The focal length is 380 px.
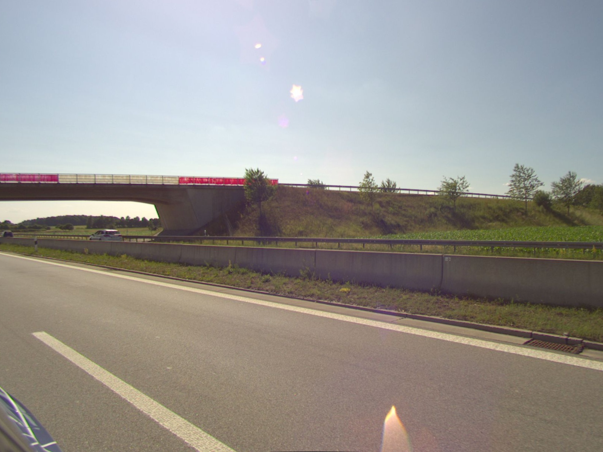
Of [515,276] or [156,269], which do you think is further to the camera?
[156,269]

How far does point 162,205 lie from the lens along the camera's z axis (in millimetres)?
55846

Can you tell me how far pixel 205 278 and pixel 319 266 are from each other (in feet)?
12.6

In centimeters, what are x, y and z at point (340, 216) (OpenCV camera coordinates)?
(541, -129, 5190)

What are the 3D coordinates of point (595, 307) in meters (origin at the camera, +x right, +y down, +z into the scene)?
(4.60, 1.24, 5.72)

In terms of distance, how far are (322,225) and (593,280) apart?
139ft

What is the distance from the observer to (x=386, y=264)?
8483mm

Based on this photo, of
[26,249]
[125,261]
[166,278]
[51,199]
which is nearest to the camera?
[166,278]

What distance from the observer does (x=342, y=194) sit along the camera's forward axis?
58.3 metres

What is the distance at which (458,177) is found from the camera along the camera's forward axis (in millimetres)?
61822

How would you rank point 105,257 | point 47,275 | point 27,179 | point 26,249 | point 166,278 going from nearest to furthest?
1. point 166,278
2. point 47,275
3. point 105,257
4. point 26,249
5. point 27,179

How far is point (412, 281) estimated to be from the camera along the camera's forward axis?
801cm

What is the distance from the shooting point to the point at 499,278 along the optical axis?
684 centimetres

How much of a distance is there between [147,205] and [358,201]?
31839 mm

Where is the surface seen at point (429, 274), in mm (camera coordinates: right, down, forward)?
(2693, 999, 7806)

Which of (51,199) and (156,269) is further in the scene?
(51,199)

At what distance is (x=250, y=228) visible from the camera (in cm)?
4555

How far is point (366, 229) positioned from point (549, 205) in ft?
170

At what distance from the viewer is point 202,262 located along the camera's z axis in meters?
13.6

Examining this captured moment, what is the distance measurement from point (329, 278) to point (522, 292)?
432cm

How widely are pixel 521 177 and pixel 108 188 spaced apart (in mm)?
70258

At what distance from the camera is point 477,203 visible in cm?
6850

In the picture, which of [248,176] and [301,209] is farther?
[301,209]
